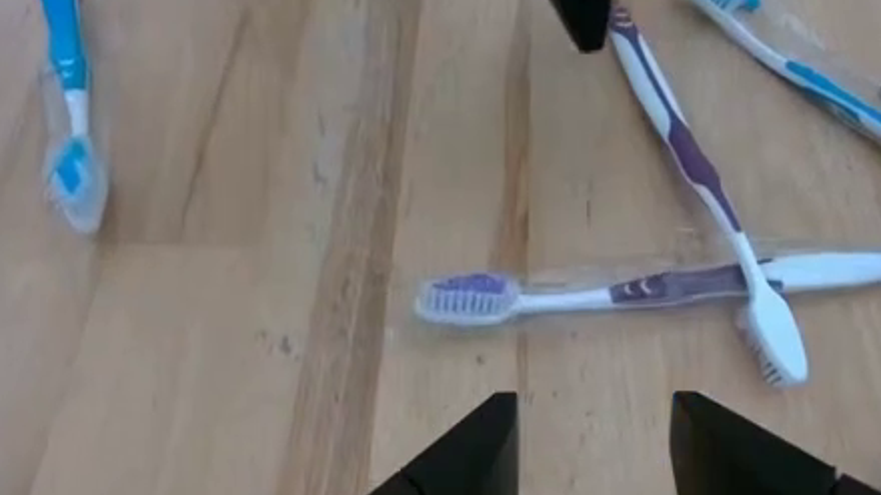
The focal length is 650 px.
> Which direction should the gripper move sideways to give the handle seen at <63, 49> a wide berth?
Right.
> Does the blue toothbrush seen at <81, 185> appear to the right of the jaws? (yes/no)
No.
